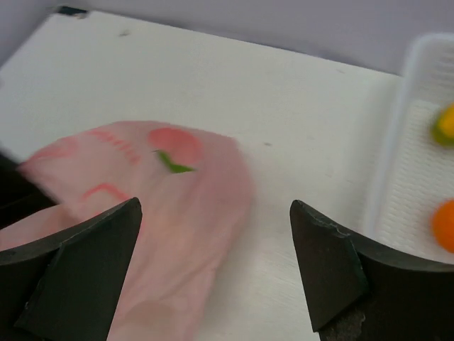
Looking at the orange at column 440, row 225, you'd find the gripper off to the left in this shot.
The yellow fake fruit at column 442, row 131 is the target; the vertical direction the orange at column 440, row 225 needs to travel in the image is up.
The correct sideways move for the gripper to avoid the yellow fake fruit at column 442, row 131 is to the left.
